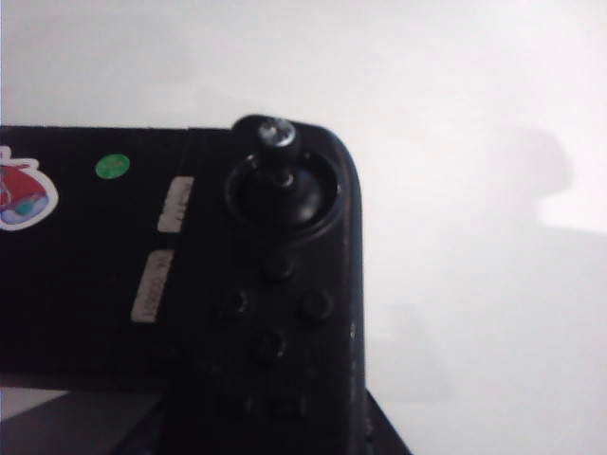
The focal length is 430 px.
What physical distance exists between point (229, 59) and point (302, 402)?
16.4 centimetres

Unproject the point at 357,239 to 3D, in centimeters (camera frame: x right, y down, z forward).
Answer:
(1.2, 0.3, 10.6)

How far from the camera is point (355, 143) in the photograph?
0.551 ft

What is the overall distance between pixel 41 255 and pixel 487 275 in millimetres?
129

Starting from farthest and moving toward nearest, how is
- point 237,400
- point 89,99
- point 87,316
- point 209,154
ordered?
point 89,99 > point 209,154 > point 87,316 > point 237,400

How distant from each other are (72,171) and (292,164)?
7.3 centimetres

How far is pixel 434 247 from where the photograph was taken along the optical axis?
143 mm

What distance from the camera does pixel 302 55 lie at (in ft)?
0.65

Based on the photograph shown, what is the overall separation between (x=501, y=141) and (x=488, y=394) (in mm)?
95

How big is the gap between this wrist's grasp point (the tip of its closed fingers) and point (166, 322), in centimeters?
2.9

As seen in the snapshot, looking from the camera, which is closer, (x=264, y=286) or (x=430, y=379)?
(x=264, y=286)

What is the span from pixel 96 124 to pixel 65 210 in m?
0.07

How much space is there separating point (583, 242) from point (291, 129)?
0.11 m

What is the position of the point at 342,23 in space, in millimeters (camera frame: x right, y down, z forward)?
(16, -98, 208)

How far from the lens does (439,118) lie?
173mm

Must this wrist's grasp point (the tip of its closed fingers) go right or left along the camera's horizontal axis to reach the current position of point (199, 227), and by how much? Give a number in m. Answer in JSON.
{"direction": "left", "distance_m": 0.019}

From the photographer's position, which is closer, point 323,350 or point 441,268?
point 323,350

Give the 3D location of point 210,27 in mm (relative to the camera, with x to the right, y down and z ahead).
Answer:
(-48, -97, 210)

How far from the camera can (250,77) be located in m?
0.19

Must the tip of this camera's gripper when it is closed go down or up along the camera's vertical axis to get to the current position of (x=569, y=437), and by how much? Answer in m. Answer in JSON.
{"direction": "down", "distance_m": 0.018}

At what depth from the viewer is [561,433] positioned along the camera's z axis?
113 millimetres

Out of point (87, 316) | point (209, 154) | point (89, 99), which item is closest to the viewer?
point (87, 316)

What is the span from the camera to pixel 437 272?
138 millimetres

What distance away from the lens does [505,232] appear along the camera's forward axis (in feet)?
0.48

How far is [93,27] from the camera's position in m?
0.21

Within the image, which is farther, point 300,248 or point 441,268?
point 441,268

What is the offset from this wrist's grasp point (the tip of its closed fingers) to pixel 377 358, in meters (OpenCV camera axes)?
(0.029, 0.001, 0.029)
